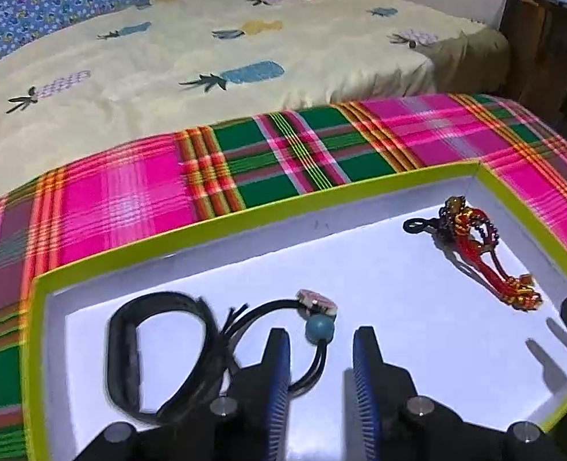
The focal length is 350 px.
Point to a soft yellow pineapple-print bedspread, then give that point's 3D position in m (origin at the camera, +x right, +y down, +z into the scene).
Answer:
(153, 53), at (-0.291, -0.383, 0.665)

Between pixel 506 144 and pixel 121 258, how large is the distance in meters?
0.332

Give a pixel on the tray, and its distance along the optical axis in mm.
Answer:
(267,211), 179 mm

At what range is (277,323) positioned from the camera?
167 millimetres

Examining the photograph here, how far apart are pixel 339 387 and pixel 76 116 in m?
0.552

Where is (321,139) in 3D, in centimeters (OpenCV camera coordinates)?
(3.0, -7.2, 27.3)

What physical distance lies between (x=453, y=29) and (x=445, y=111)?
0.789 m

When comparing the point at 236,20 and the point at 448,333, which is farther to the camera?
the point at 236,20

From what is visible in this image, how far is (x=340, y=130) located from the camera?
283 millimetres

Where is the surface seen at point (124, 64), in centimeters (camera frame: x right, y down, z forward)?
(-34.1, -35.0, 63.4)

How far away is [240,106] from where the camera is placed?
18.06 inches

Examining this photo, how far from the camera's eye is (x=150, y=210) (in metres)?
0.222

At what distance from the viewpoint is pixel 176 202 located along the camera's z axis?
22.6 centimetres

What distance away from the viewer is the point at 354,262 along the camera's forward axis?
0.628 ft

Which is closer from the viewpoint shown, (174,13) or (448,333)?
(448,333)

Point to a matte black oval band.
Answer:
[153,358]

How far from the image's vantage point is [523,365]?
0.143 meters

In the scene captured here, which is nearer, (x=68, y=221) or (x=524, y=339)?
(x=524, y=339)

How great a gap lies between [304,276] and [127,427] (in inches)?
5.08

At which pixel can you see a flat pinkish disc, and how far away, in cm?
(319,300), 16.1 cm

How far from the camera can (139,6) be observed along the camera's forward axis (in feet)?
3.272
